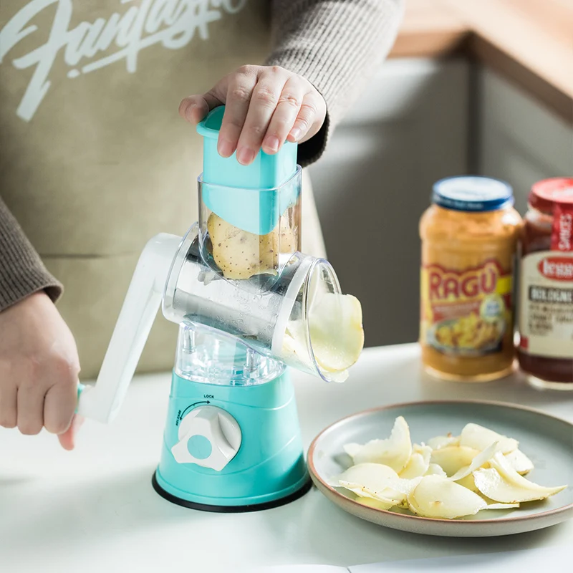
Q1. Length of the blue jar lid seen at (472, 193) in centimeters?
A1. Maybe 6.8 cm.

Q2. Which of the teal vegetable slicer seen at (227, 336) and the blue jar lid seen at (472, 193) is at the front, depth-wise?
A2. That would be the teal vegetable slicer.

Q3. Need the teal vegetable slicer seen at (227, 336)'s length. Give it in centimeters.
A3. 28.2 cm.

Q4. Need the sliced potato seen at (443, 499)'s length. Give it in centimeters.
A4. I make the sliced potato seen at (443, 499) about 5.4 cm.

